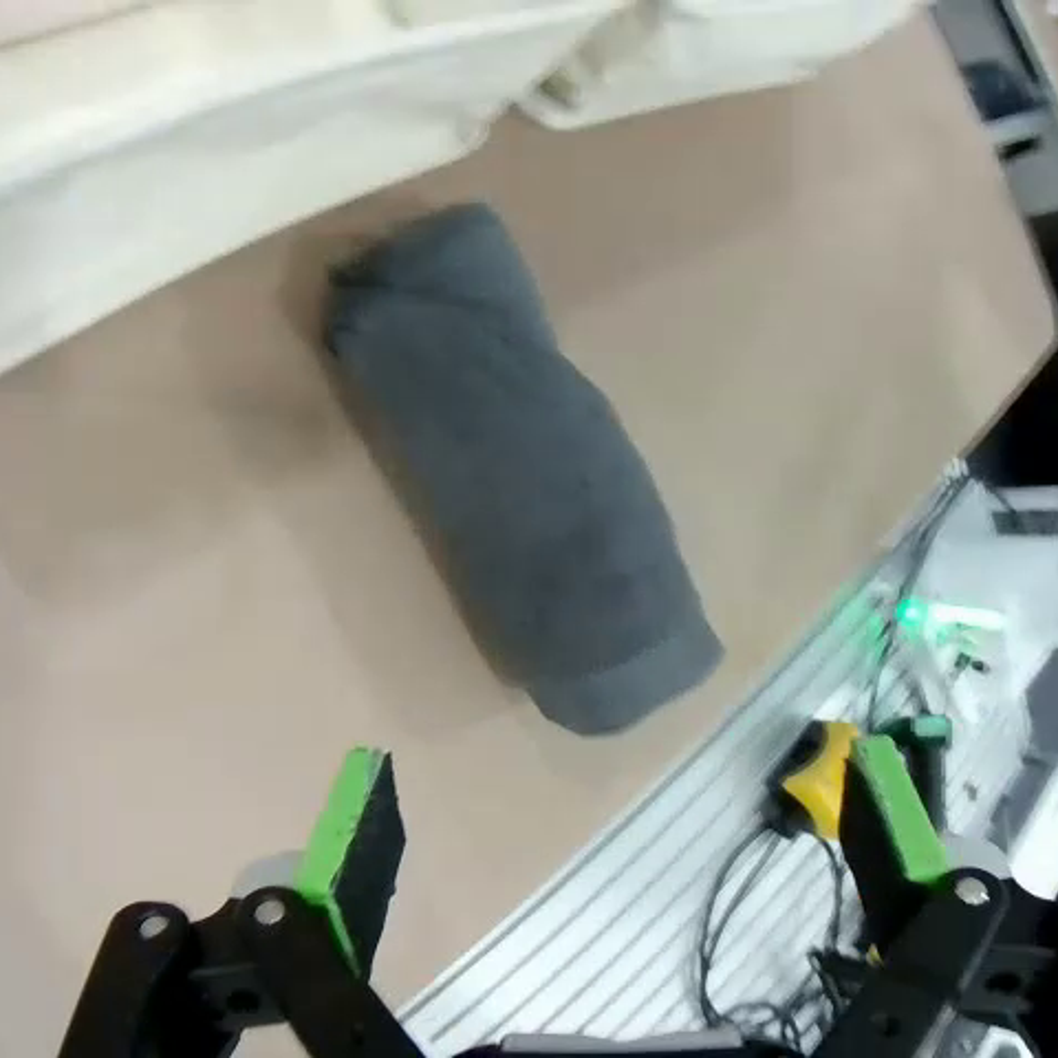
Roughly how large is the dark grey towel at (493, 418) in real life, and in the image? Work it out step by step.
Physical size ≈ 20.1 cm
Edges: (397, 231), (646, 713)
Apparent size = sqrt((646 - 397)^2 + (713 - 231)^2) = 543 px
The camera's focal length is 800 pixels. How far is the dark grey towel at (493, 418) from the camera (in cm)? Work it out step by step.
Distance = focal length * physical size / apparent size = 800 * 20.1 / 543 = 29.6 cm
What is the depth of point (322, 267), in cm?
30.7
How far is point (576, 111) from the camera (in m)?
0.375
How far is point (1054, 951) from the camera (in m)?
0.086
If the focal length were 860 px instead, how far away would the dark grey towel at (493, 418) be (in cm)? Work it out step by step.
Distance = focal length * physical size / apparent size = 860 * 20.1 / 543 = 31.8 cm
